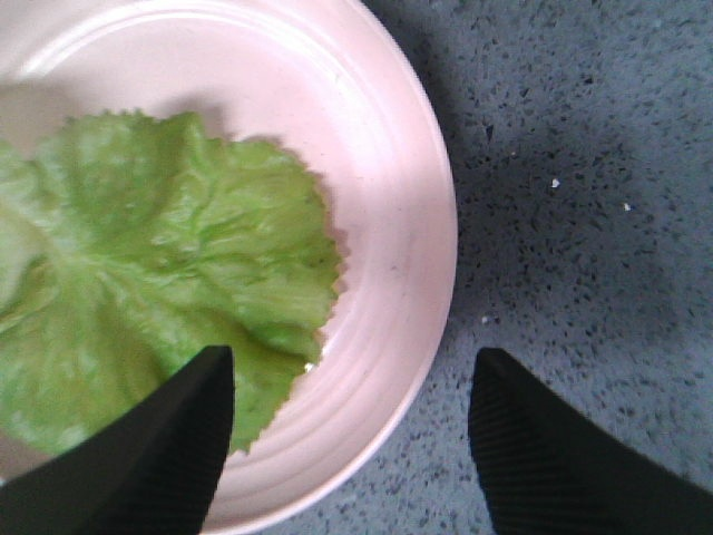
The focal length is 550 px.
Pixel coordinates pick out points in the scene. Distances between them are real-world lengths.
range the spot at pixel column 51, row 229 to the spot at pixel column 640, row 304 - 0.196 m
the spot at pixel column 199, row 309 depth value - 0.187 m
proximity winner the spot at pixel column 235, row 41 vs the spot at pixel column 448, row 186 - The spot at pixel column 448, row 186
line length the spot at pixel column 448, row 186 to the spot at pixel column 199, row 309 - 0.092 m
